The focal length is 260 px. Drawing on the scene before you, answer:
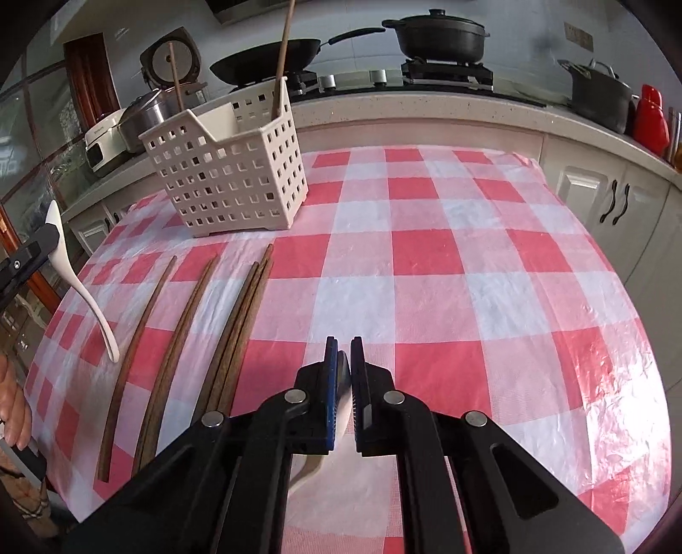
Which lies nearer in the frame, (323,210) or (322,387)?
(322,387)

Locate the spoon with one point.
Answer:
(81,290)

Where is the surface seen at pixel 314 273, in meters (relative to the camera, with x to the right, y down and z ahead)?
(-0.022, -0.007, 0.210)

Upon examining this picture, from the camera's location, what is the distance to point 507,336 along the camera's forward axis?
0.14 meters

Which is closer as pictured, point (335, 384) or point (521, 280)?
point (335, 384)

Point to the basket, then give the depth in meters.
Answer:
[230,179], 0.220 meters

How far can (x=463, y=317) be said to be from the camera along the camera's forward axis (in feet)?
0.53

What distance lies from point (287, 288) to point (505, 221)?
218mm

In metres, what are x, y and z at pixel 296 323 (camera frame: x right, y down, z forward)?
(-0.032, 0.029, 0.179)

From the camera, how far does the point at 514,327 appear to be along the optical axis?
0.486 ft

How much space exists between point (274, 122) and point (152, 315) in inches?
8.45

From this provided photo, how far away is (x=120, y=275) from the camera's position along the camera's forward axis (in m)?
0.27

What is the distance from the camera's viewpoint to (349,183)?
1.033 ft

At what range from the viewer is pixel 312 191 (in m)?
0.31

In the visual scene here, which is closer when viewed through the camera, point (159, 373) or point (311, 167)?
point (159, 373)

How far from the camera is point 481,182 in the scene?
0.28 m

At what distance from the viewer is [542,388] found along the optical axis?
0.380 ft

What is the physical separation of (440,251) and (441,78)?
0.53m

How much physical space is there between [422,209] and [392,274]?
0.10 metres
